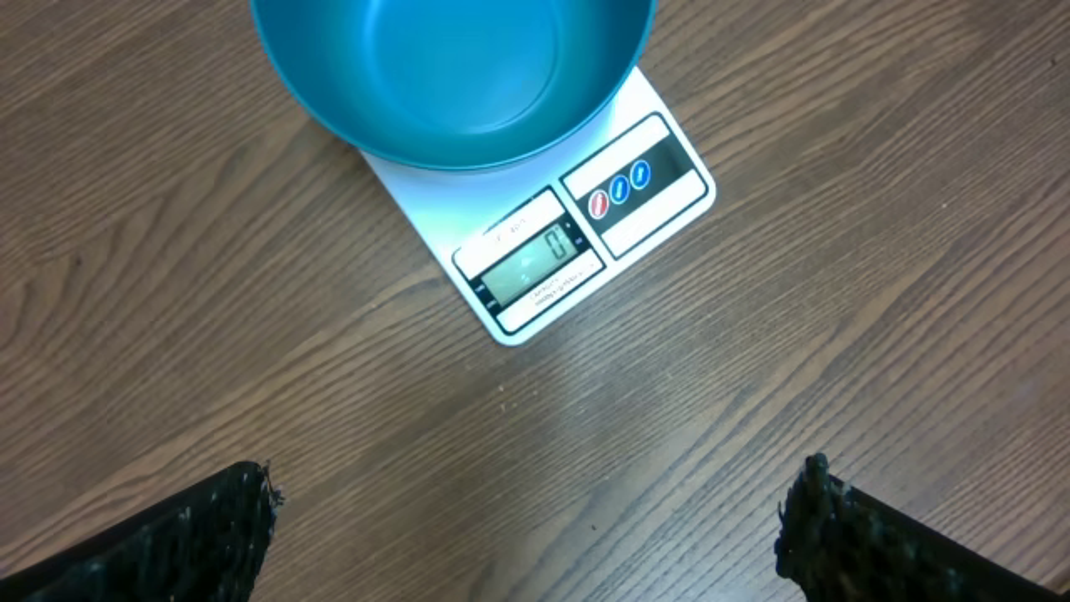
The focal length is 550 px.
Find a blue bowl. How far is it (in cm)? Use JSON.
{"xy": [452, 84], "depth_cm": 29.1}
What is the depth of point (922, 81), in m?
0.33
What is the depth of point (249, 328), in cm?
31.4
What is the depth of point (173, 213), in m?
0.32
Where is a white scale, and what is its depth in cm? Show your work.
Pixel: (537, 226)
Edge pixels: (435, 254), (658, 97)
Apparent span = √((658 − 435)² + (254 − 97)²) = 273 px
Actual span ≈ 15.1 cm
Depth = focal length × actual span ÷ apparent span = 550 × 15.1 ÷ 273 = 30.4 cm
